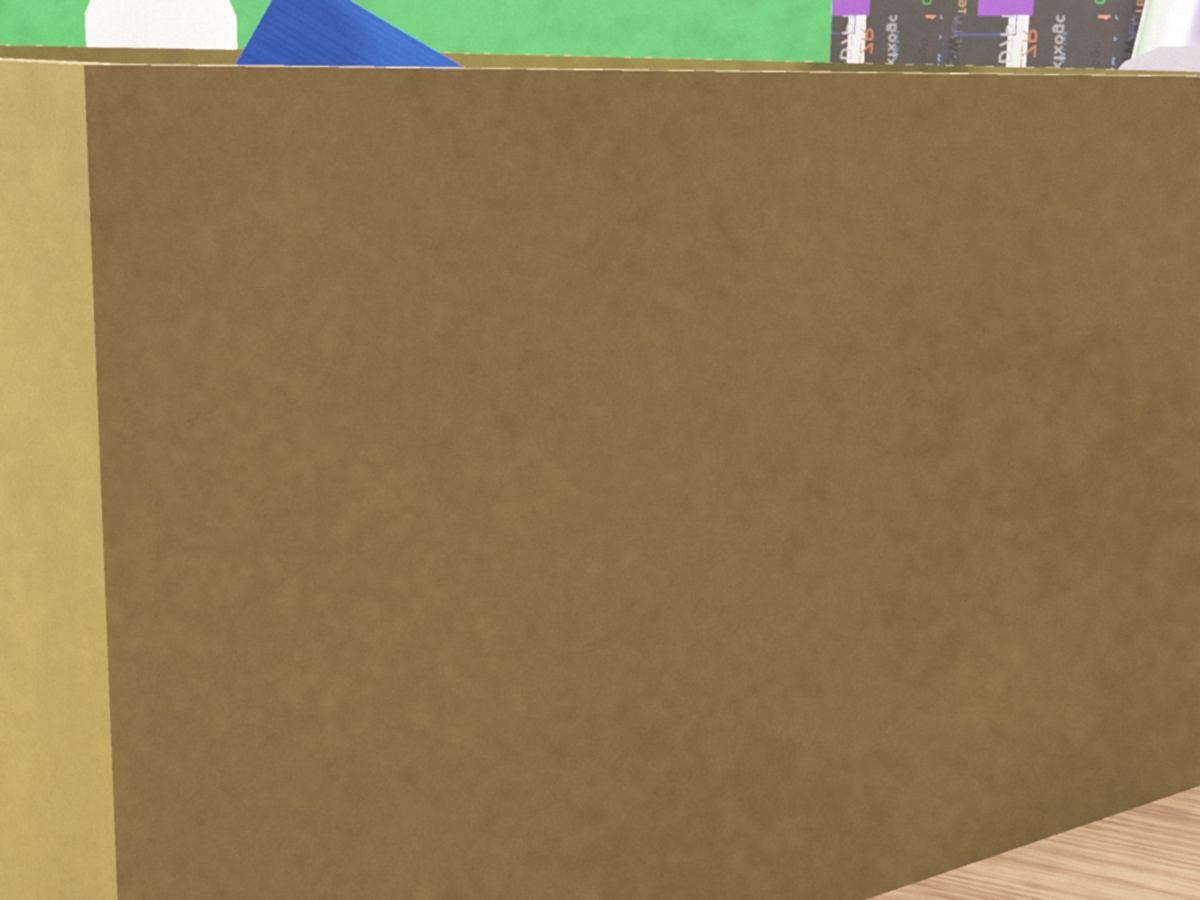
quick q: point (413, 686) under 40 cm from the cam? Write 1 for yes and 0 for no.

1

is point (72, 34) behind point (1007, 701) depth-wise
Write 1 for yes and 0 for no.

1

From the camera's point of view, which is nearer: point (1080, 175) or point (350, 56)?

Point (1080, 175), by the look of it.

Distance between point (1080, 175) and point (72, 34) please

About 381.3 cm.

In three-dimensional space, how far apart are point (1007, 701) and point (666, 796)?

I get 9.4 cm.

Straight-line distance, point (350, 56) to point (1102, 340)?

I get 22.7 cm.

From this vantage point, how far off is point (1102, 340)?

The camera is 39.9 cm from point (1102, 340).

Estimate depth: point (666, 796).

Approximately 34.9 cm.

